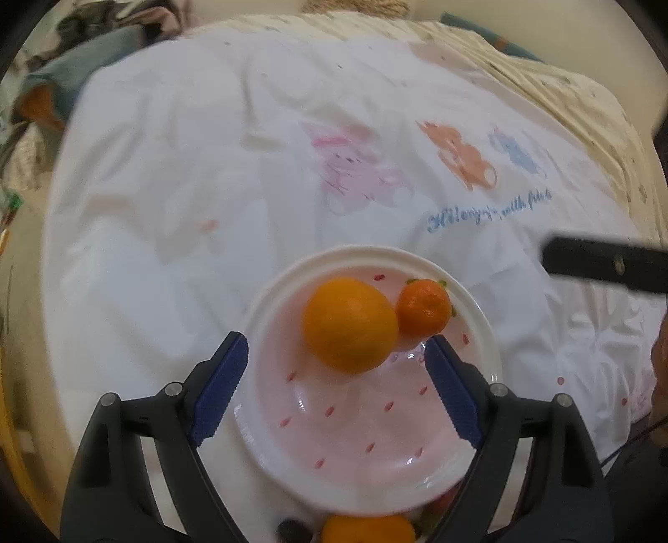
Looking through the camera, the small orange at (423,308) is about 174 mm away.
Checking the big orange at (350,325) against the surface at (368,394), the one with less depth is the big orange at (350,325).
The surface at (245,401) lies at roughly 134 mm from the camera.
